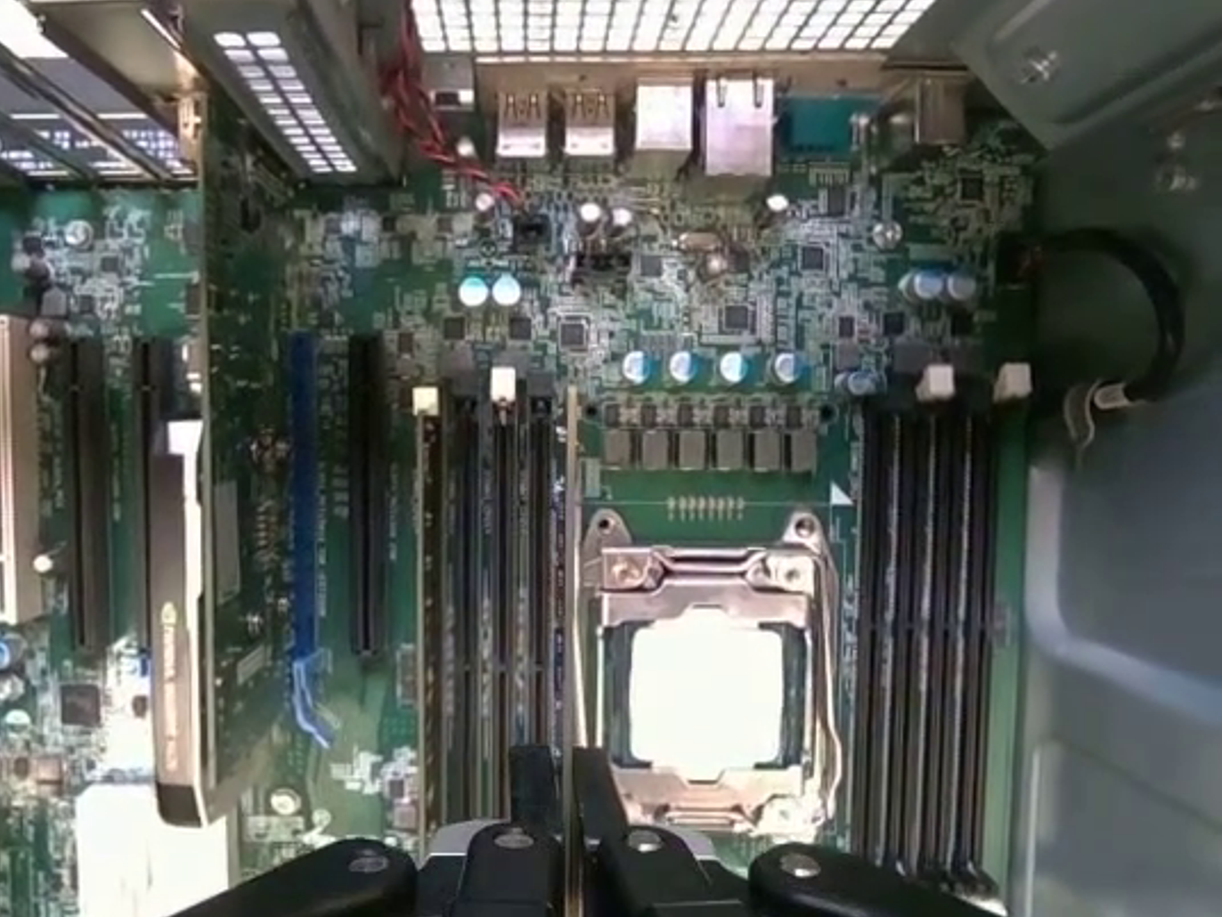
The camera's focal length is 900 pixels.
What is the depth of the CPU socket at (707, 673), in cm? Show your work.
Real size: about 7.0 cm
Edges: (587, 672), (835, 675)
Size in pixels = sqrt((835 - 587)^2 + (675 - 672)^2) = 248 px
Depth = focal length * real size / size in pixels = 900 * 7.0 / 248 = 25.4 cm
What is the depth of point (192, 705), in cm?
19.1
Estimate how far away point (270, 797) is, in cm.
26.4
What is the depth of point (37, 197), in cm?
25.6
